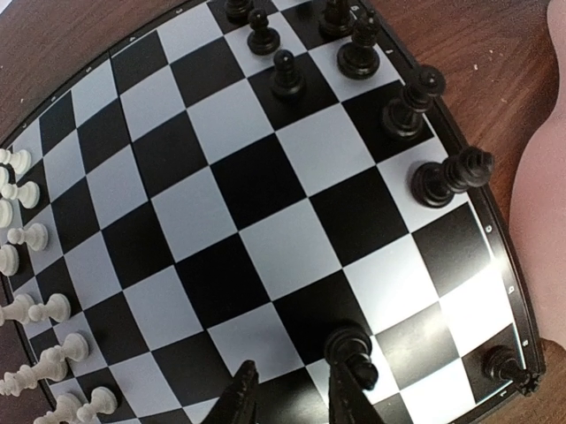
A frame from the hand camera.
Operator: How far must I translate sideways so my jaws align with the board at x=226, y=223?
Robot: left: 28 millimetres
Operator: Where does the black pawn at x=263, y=40 sit relative to the end effector, in its frame, along all three axes?
Robot: left: 15 millimetres / up: 113 millimetres / forward: 80 millimetres
Operator: Advance the TCP 70 millimetres along its approach direction: would it remain short of the board?
Robot: no
Operator: In the gripper's own coordinates, how far up or down is the board from its approach axis?
Robot: up: 36 millimetres
